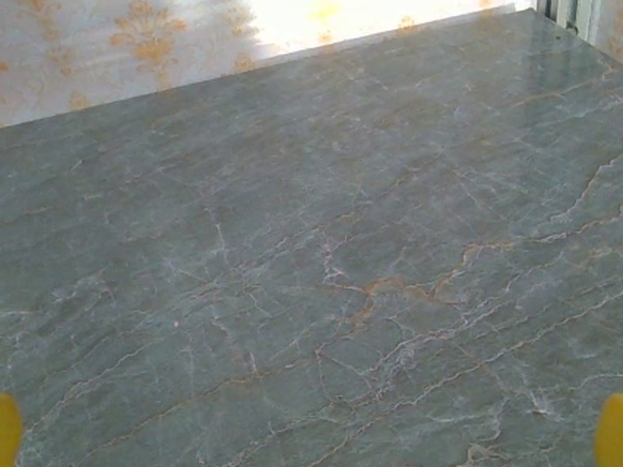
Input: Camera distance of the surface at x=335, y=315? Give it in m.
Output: 0.242 m.
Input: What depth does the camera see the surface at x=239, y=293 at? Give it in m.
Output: 0.260 m.
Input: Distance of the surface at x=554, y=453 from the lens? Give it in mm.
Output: 184 mm.
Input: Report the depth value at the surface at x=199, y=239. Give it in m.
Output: 0.295 m.
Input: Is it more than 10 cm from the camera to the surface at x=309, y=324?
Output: Yes.
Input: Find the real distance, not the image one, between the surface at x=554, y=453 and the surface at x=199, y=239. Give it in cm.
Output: 18.7 cm.
